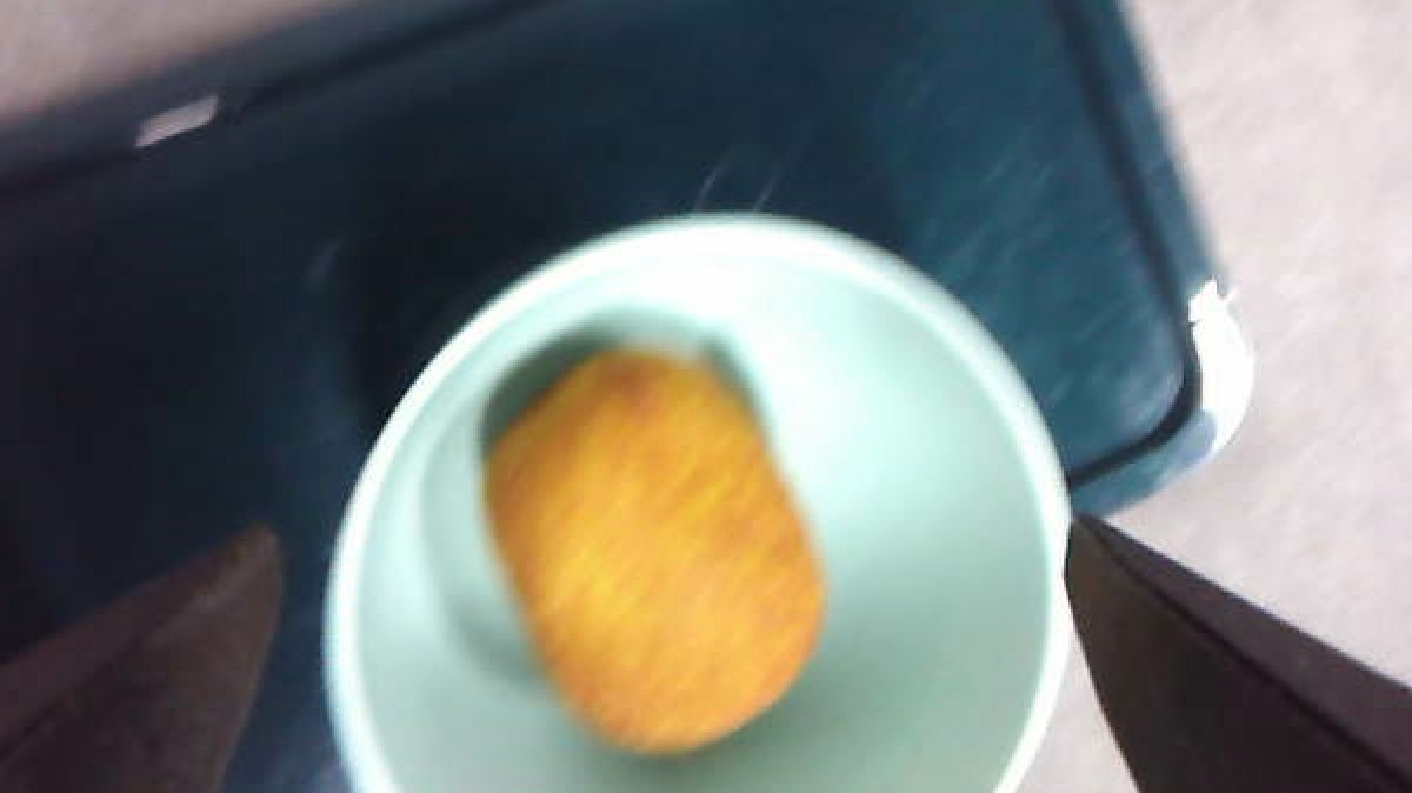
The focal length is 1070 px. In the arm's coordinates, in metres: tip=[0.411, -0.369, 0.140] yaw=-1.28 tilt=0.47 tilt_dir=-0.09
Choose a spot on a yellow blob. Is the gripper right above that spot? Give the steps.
Yellow blob: at (645, 523)
Going straight down, the gripper lands at: (619, 494)
Error right in the image ≈ 0.005 m
Error up in the image ≈ -0.006 m
Image right, in the arm's axes = (cos(yaw), sin(yaw)) = (cos(-1.28), sin(-1.28)) = (0.287, -0.958)
Image up, in the arm's axes = (-sin(yaw), cos(yaw)) = (0.958, 0.287)
Move = error right * image right + error up * image up = 0.005 * (0.287, -0.958) + (-0.006) * (0.958, 0.287) = (-0.004, -0.007) m
Target = tip + move = (0.411, -0.369) + (-0.004, -0.007) = (0.407, -0.376) m
Length of the move = sqrt((-0.004)^2 + (-0.007)^2) = 0.008 m
Lined up (within 0.02 m)? 0.008 < 0.02, so yes
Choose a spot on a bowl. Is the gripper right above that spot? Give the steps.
Bowl: at (902, 422)
Going straight down, the gripper lands at: (619, 494)
Error right in the image ≈ 0.054 m
Error up in the image ≈ 0.011 m
Image right, in the arm's axes = (cos(yaw), sin(yaw)) = (cos(-1.28), sin(-1.28)) = (0.287, -0.958)
Image up, in the arm's axes = (-sin(yaw), cos(yaw)) = (0.958, 0.287)
Move = error right * image right + error up * image up = 0.054 * (0.287, -0.958) + 0.011 * (0.958, 0.287) = (0.026, -0.049) m
Target = tip + move = (0.411, -0.369) + (0.026, -0.049) = (0.437, -0.418) m
Length of the move = sqrt(0.026^2 + (-0.049)^2) = 0.055 m
Lined up (within 0.02 m)? 0.055 >= 0.02, so no
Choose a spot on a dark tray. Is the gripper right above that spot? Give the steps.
Dark tray: at (180, 288)
Going straight down, the gripper lands at: (619, 494)
Error right in the image ≈ -0.082 m
Error up in the image ≈ 0.038 m
Image right, in the arm's axes = (cos(yaw), sin(yaw)) = (cos(-1.28), sin(-1.28)) = (0.287, -0.958)
Image up, in the arm's axes = (-sin(yaw), cos(yaw)) = (0.958, 0.287)
Move = error right * image right + error up * image up = -0.082 * (0.287, -0.958) + 0.038 * (0.958, 0.287) = (0.013, 0.089) m
Target = tip + move = (0.411, -0.369) + (0.013, 0.089) = (0.424, -0.280) m
Length of the move = sqrt(0.013^2 + 0.089^2) = 0.090 m
Lined up (within 0.02 m)? 0.090 >= 0.02, so no
